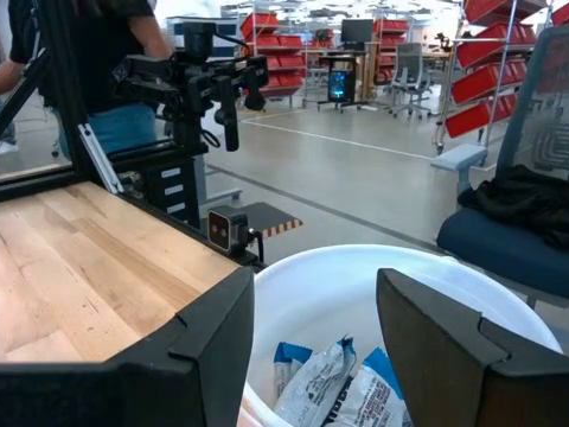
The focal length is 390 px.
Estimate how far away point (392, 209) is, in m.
2.850
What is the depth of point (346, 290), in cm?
24.7
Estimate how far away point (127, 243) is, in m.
0.502
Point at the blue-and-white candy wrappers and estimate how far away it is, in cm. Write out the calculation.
Position in the image: (332, 386)
Opposite edges: (300, 369), (339, 392)
Span in the image = sqrt((339 - 300)**2 + (392 - 369)**2) = 45 px
Real span ~ 2.5 cm
Depth = focal length * real span / span in the image = 390 * 2.5 / 45 = 21.7 cm
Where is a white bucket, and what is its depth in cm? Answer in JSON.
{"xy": [313, 291], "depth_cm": 24.2}
